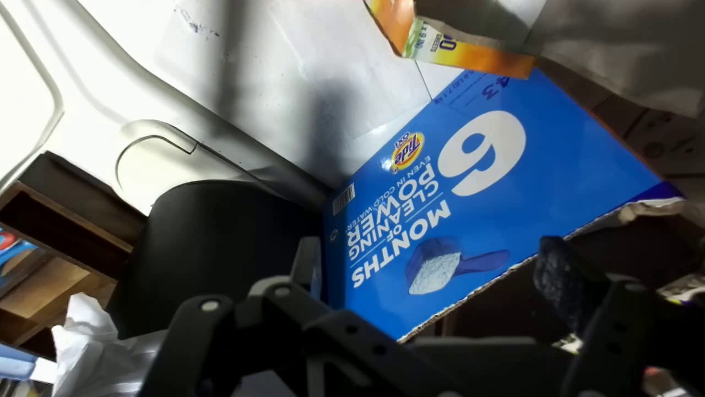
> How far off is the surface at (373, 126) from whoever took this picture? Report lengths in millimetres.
468 millimetres
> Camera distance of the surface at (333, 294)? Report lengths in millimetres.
416 millimetres
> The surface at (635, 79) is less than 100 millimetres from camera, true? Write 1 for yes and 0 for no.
0
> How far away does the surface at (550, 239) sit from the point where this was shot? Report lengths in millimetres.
151 millimetres
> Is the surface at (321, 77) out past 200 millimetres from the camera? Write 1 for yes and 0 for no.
1
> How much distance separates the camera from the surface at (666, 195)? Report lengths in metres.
0.226 metres
